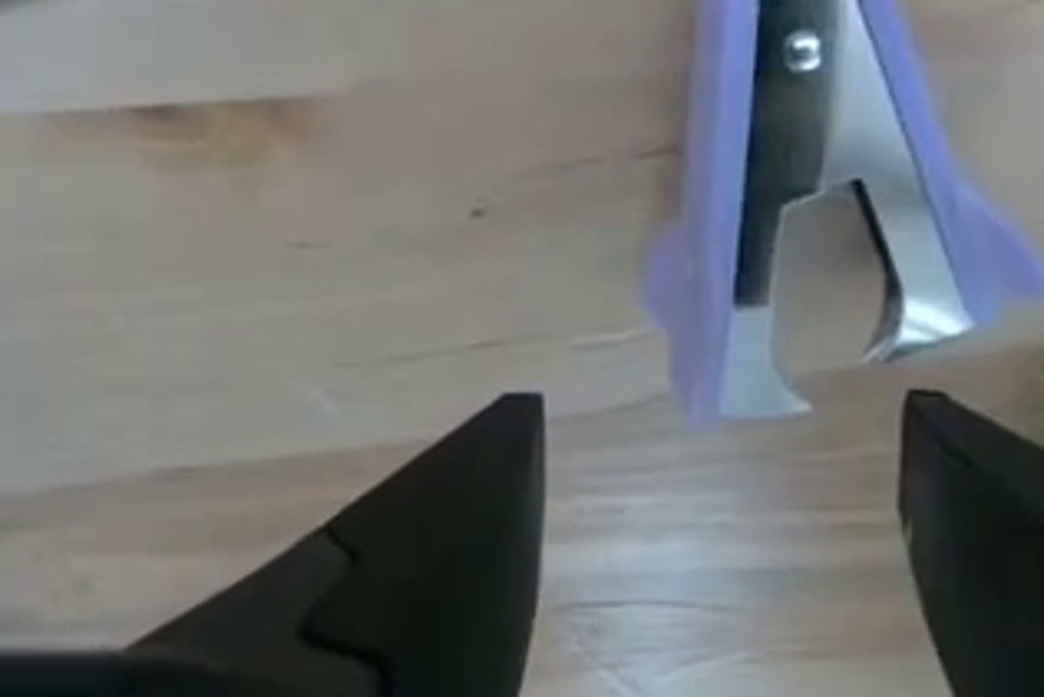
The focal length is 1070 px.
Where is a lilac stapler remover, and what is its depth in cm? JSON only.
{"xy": [811, 110], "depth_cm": 12.1}
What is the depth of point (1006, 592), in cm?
8.3
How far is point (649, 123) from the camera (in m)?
0.135
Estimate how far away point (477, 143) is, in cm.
13.5
